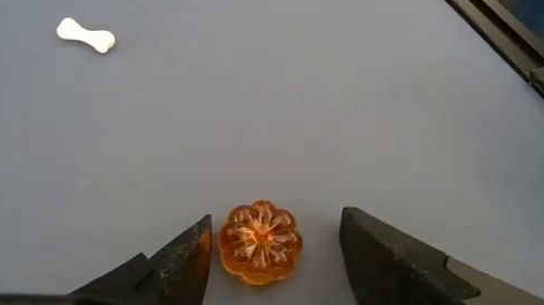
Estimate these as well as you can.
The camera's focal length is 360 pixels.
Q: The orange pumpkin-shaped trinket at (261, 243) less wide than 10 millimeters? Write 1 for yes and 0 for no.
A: 0
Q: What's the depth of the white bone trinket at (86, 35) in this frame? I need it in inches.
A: The camera is 5.7 inches from the white bone trinket at (86, 35).
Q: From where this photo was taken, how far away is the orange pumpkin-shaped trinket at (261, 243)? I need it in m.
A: Its depth is about 0.098 meters.
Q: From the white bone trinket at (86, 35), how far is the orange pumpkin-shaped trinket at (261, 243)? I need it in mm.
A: Approximately 111 millimeters.
